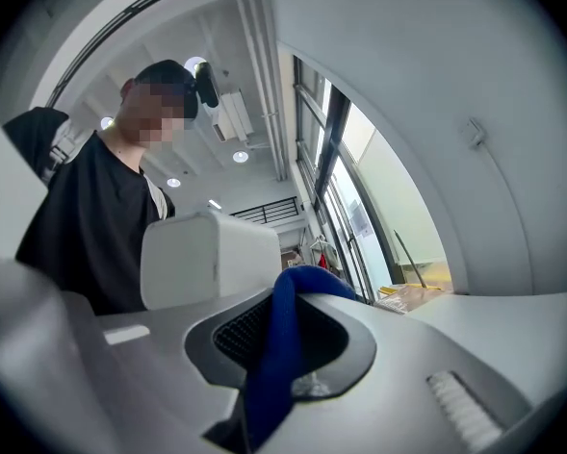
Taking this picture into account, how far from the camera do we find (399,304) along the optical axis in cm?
57.6

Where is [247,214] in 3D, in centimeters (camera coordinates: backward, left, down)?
(-531.3, 132.0, -47.7)

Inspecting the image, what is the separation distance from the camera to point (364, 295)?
2071mm

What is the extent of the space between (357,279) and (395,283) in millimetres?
1218

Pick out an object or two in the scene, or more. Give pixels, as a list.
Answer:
- cloth (281,354)
- box (204,254)

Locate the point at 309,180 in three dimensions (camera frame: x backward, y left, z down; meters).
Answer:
(-4.116, -0.764, -1.368)

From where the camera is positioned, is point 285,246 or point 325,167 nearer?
point 325,167

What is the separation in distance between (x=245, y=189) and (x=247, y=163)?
3.277 feet

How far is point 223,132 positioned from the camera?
344.2 centimetres

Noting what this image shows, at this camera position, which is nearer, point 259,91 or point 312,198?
point 259,91

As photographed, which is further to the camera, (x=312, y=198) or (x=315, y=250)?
(x=312, y=198)

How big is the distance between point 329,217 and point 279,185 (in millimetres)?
3126

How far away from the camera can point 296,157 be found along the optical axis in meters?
4.502

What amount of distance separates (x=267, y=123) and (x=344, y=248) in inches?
139.27

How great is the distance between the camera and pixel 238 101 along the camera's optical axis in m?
2.814

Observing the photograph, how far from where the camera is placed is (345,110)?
1.229m

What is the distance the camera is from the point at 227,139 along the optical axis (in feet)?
12.445

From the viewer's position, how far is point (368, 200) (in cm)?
142.0
